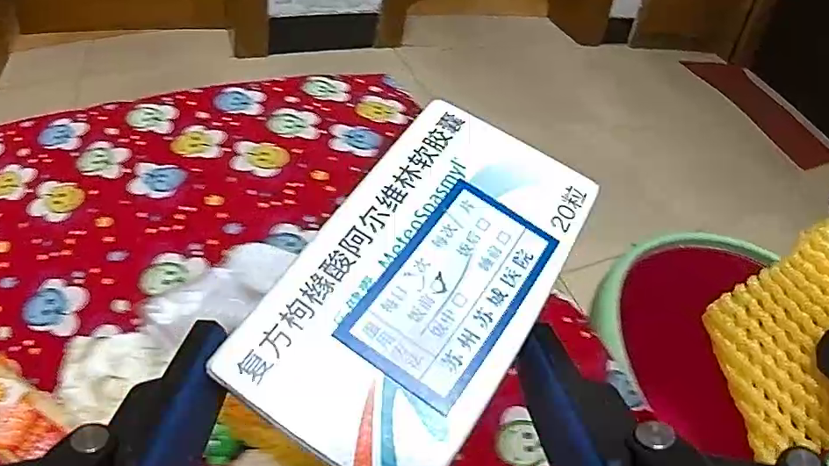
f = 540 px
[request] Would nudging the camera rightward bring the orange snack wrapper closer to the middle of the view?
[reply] no
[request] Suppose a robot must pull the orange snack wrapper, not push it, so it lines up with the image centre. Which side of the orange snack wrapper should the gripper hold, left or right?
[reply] right
